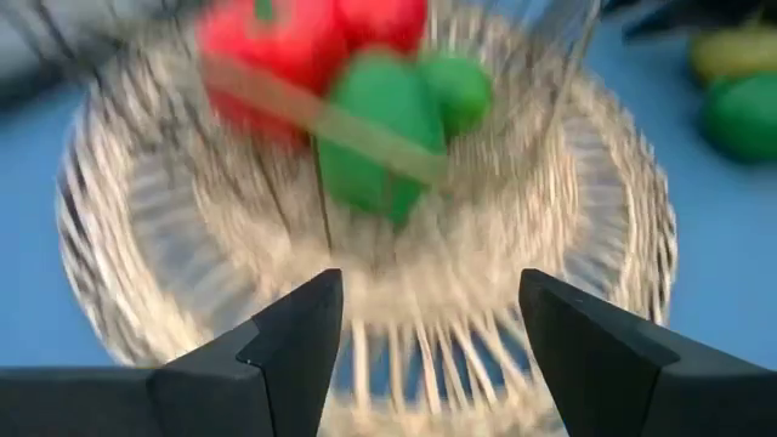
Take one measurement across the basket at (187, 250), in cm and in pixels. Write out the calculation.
Actual span ≈ 36.2 cm
Opposite edges: (60, 224), (673, 215)
Apparent span = √((673 - 60)² + (224 - 215)²) = 613 px
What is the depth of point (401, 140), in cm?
18.8
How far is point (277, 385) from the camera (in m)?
0.065
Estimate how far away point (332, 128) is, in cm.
19.4
